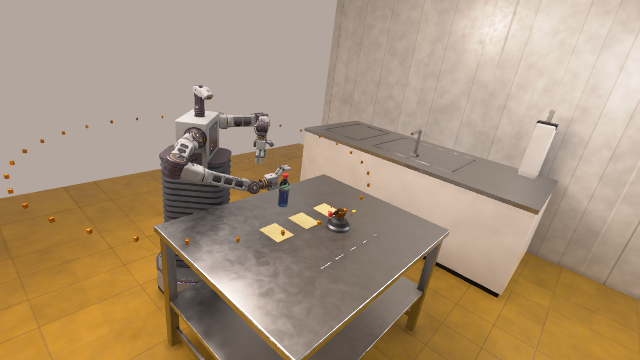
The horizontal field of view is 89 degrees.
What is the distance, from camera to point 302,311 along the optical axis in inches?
52.00

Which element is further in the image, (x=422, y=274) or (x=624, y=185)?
(x=624, y=185)

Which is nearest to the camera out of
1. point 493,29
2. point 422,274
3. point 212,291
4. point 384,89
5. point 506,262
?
point 212,291

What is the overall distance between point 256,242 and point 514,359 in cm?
202.0

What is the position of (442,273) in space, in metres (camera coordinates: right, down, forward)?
(1.166, 0.890, 3.105)

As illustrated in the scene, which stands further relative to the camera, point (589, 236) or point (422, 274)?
point (589, 236)

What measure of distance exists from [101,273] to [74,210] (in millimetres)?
1162

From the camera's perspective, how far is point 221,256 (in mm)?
1576

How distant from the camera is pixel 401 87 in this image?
167.21 inches

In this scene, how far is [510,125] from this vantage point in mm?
3514

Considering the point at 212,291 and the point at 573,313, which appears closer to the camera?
the point at 212,291

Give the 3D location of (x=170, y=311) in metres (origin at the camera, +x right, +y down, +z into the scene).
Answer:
(-0.886, 0.779, 1.934)

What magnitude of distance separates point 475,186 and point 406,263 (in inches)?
57.21

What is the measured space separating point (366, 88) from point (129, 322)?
3.82 meters

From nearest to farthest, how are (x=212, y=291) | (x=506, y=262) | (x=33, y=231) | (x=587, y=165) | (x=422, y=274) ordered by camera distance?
(x=212, y=291) < (x=422, y=274) < (x=506, y=262) < (x=33, y=231) < (x=587, y=165)

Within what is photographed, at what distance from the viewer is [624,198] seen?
302.6 centimetres

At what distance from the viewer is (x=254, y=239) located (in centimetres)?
174.1

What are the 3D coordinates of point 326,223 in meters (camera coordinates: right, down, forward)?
(0.039, 0.260, 1.951)

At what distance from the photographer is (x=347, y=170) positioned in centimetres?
366.4

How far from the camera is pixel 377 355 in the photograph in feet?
7.15

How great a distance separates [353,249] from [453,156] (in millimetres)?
2322

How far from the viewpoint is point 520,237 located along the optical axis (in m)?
2.63

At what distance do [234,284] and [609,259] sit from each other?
368.1 cm
